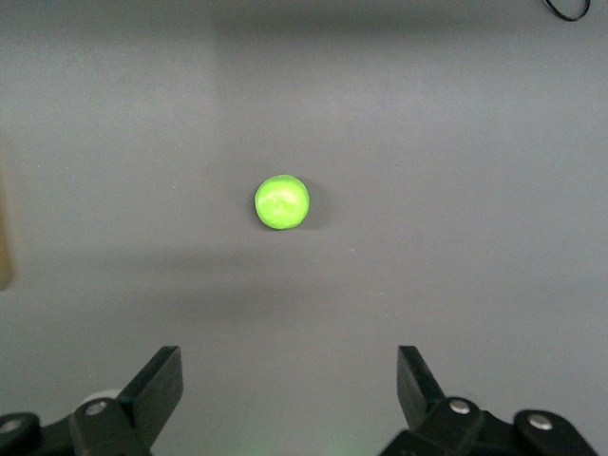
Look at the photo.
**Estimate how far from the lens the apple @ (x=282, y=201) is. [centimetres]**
49.6 cm.

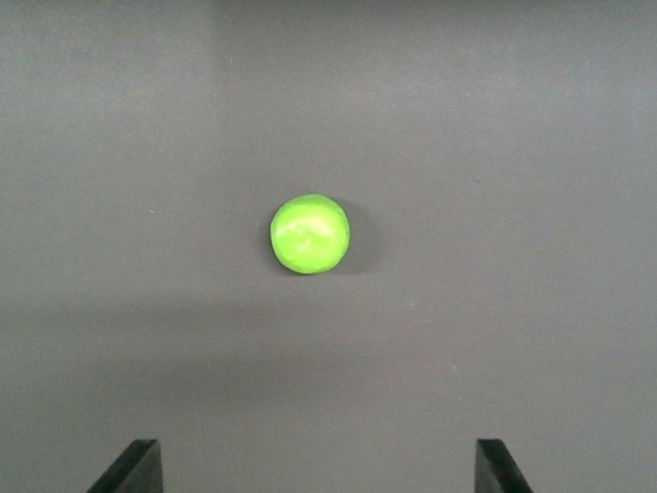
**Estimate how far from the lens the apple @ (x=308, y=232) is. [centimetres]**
49.5 cm.

